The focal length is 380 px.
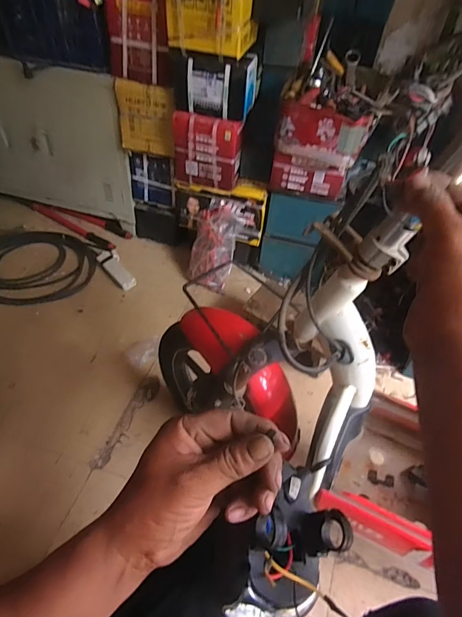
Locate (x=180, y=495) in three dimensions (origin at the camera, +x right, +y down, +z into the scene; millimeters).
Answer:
(-35, 128, 249)

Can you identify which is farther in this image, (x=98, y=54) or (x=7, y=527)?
(x=98, y=54)

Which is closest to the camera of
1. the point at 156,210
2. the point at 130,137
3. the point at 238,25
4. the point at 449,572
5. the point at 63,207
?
the point at 449,572

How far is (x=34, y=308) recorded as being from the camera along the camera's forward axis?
125.5cm

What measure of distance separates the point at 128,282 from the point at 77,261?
0.799ft

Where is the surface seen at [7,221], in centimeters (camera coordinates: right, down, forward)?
(-92.4, -34.6, 160.0)

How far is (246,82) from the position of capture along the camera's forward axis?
43.13 inches

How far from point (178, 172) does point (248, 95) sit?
320mm

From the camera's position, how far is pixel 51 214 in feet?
5.543

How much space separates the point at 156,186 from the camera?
1.429 m

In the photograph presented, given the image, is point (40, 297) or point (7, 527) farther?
point (40, 297)

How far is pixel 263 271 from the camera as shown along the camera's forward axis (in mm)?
1451

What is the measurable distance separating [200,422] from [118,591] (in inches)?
5.55

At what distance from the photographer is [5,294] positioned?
4.269 feet

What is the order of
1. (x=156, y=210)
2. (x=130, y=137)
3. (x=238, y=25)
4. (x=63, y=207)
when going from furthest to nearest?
(x=63, y=207), (x=156, y=210), (x=130, y=137), (x=238, y=25)

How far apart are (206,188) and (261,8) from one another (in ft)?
1.573

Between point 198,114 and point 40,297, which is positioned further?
point 40,297

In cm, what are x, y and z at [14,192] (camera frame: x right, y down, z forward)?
(-92.2, -47.8, 166.3)

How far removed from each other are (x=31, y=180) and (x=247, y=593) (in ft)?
5.566

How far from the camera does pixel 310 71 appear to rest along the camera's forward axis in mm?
1153

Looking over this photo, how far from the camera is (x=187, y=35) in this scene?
3.477ft

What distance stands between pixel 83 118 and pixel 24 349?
0.822 metres

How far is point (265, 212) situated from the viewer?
4.306 ft
